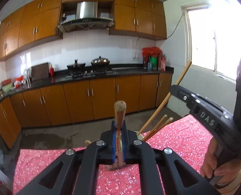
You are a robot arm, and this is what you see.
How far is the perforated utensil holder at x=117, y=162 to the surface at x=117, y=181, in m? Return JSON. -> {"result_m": 0.081}
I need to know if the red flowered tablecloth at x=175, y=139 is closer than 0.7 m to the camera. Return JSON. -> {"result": true}
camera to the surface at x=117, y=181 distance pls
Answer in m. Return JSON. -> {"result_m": 0.260}
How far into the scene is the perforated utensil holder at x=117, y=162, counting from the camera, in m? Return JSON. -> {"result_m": 0.292}
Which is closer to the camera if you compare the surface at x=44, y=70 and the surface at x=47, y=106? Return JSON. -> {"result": "surface at x=47, y=106"}
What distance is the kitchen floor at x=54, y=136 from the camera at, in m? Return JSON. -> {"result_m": 1.193}
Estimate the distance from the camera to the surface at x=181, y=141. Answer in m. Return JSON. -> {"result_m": 0.421}
